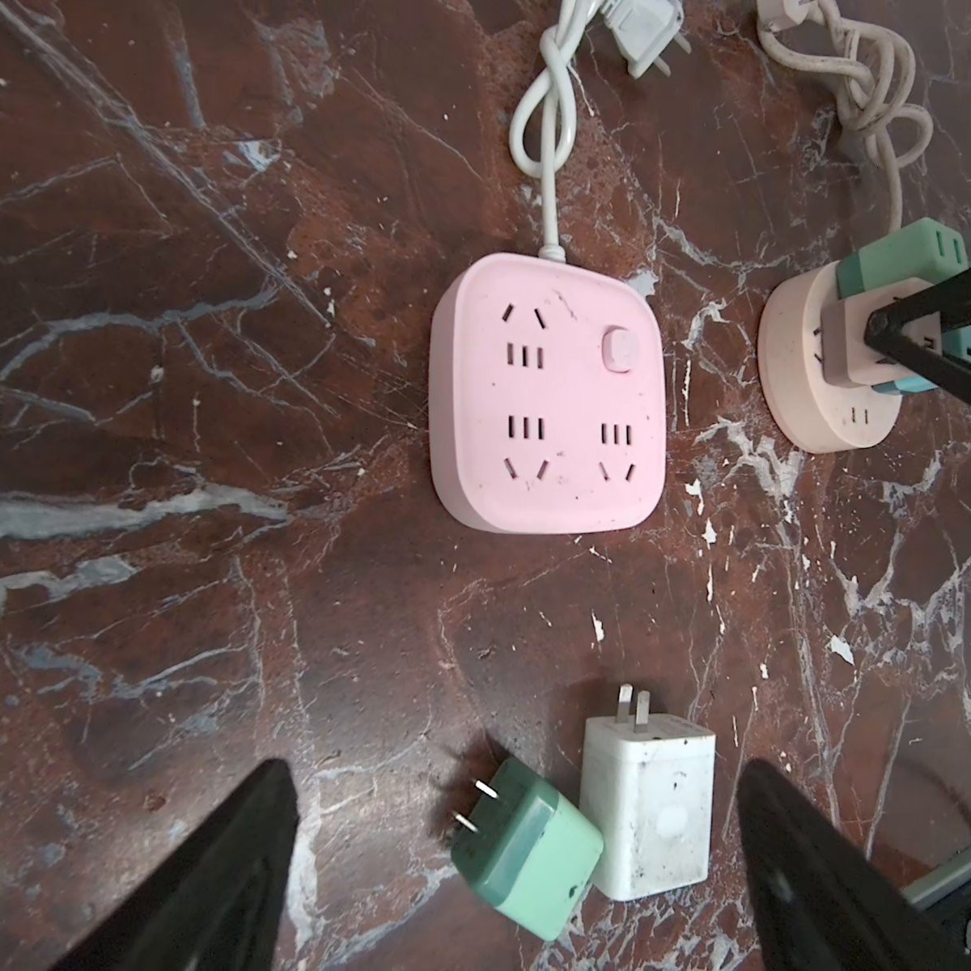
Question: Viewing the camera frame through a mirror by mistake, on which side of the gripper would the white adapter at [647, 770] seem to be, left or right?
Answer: left

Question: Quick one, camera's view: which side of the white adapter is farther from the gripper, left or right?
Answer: right

